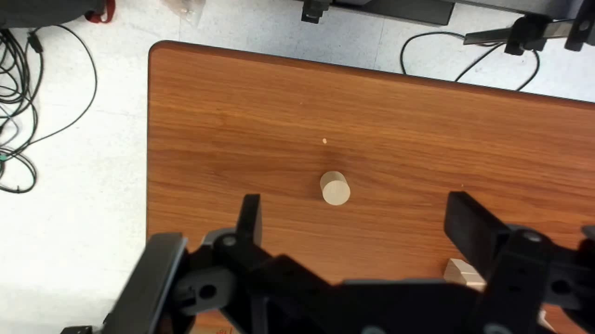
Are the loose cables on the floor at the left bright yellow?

No, they are mostly black.

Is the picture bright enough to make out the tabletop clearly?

Yes, the scene is well lit and the tabletop is clear.

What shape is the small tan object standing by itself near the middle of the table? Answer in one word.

Cylinder

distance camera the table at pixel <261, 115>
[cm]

Depth: 37.4 centimeters.

